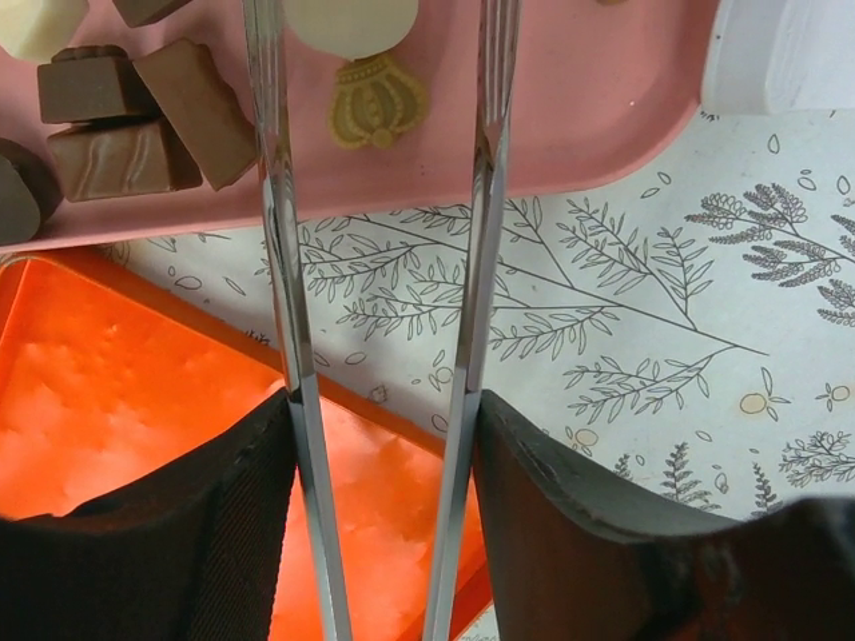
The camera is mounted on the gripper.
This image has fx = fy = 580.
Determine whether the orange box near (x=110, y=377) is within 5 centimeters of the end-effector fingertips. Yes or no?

no

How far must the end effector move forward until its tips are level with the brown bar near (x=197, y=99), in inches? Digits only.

2.1

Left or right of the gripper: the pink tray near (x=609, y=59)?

right

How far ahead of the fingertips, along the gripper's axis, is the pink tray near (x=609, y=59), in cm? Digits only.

7.0

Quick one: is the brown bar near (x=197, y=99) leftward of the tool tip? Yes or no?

yes

